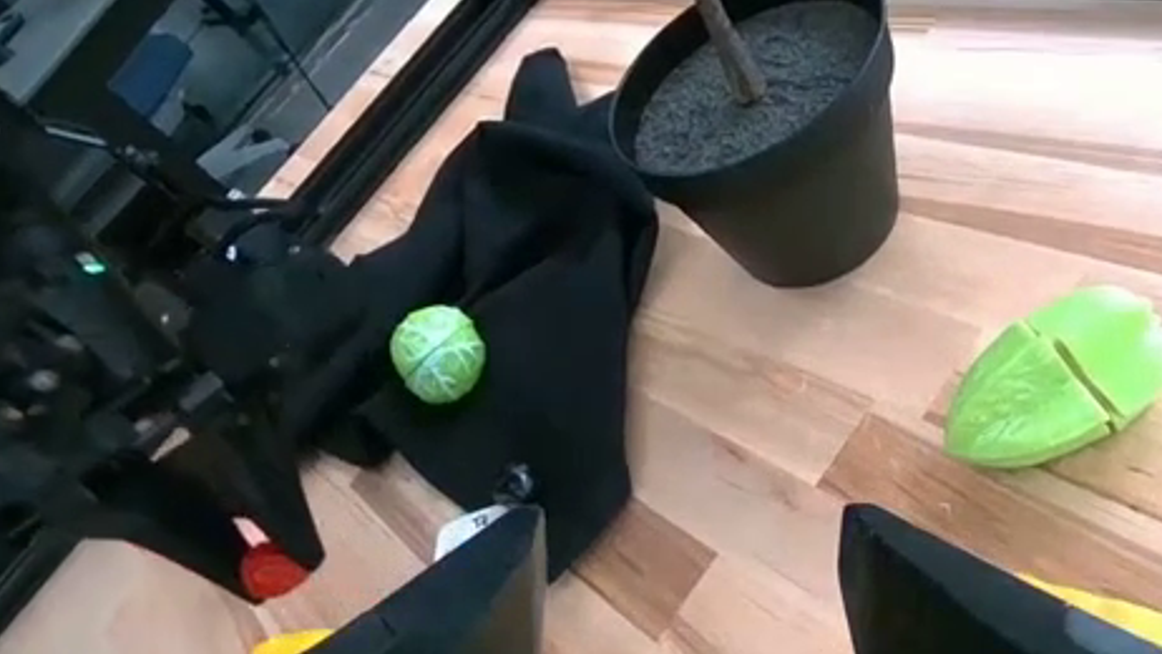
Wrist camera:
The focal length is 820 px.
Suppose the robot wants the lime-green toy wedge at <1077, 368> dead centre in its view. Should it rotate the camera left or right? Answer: right
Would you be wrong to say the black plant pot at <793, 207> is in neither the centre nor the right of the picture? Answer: yes
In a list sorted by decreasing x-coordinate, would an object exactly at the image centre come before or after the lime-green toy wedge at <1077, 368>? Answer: after
